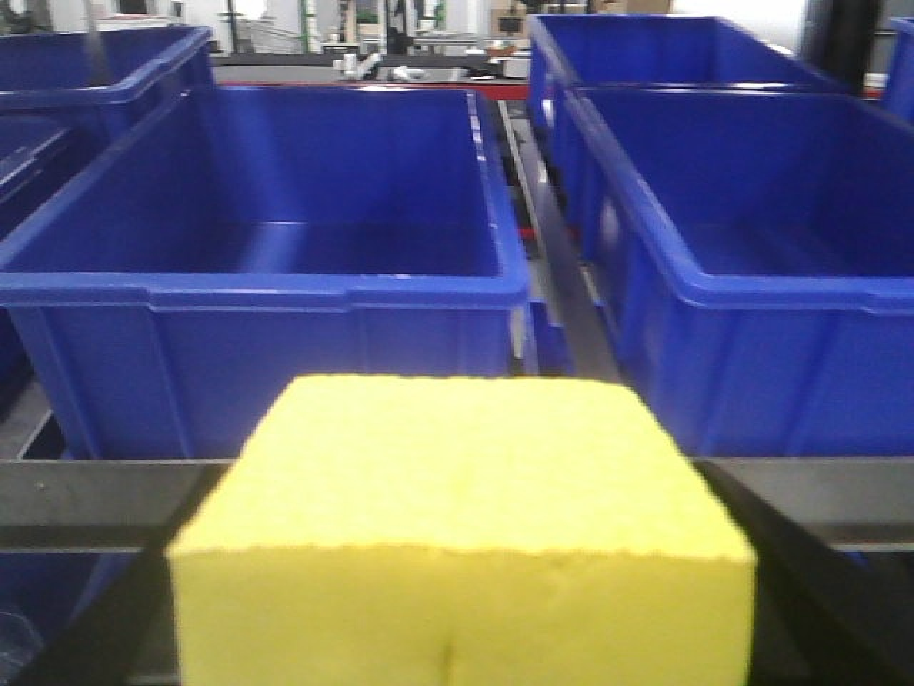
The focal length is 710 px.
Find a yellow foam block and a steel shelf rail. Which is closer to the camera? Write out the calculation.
Yellow foam block: at (457, 500), depth ≈ 7.9 cm
Steel shelf rail: at (86, 500), depth ≈ 53.6 cm
Compare the depths: 7.9 < 53.6
Closer to the camera: yellow foam block
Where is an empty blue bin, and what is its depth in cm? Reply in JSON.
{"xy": [273, 293], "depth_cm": 44.6}
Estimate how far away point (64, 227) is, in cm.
55.2
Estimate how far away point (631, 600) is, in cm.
7.4
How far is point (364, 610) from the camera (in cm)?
7.4
